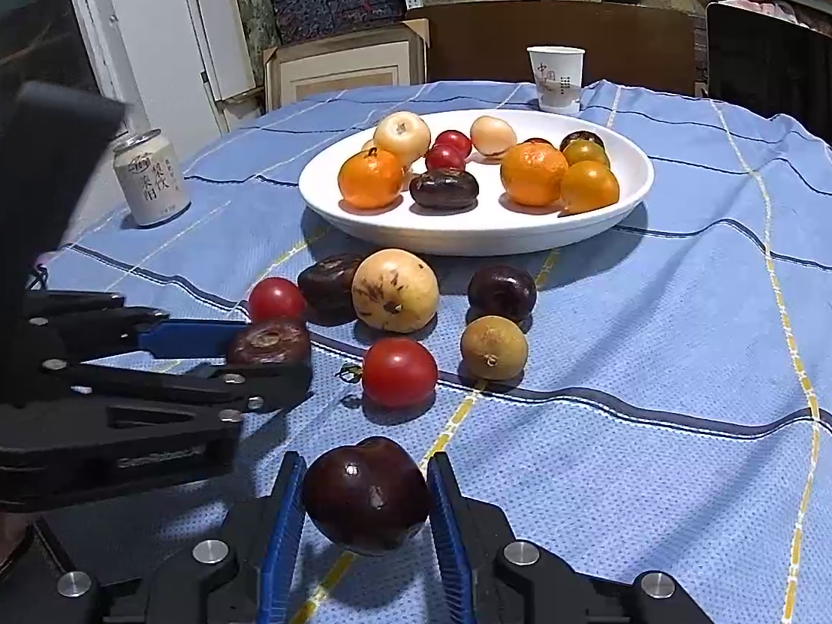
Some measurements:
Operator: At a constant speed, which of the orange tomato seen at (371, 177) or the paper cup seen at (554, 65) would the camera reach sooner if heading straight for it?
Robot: the orange tomato
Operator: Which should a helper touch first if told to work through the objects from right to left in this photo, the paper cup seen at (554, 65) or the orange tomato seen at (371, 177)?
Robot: the paper cup
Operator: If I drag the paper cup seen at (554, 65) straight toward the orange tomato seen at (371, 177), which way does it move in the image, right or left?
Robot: left
